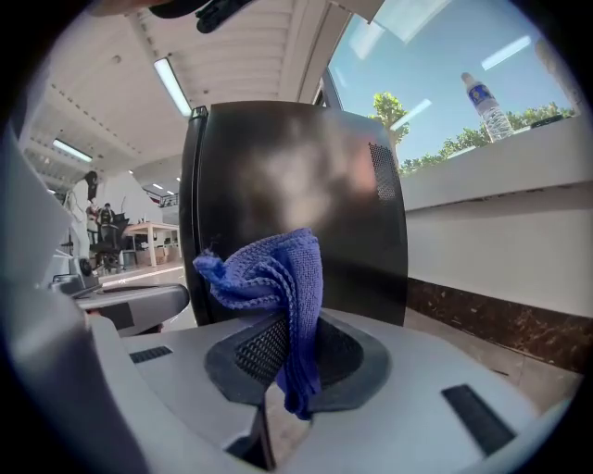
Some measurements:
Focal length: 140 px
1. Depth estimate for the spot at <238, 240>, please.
17.9 centimetres
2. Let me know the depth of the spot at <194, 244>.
16.1 centimetres
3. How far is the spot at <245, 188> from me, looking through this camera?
18.1 centimetres
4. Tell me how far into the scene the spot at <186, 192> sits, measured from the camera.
15.6 centimetres
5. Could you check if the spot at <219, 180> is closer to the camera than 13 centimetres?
nope
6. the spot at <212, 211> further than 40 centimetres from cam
nope
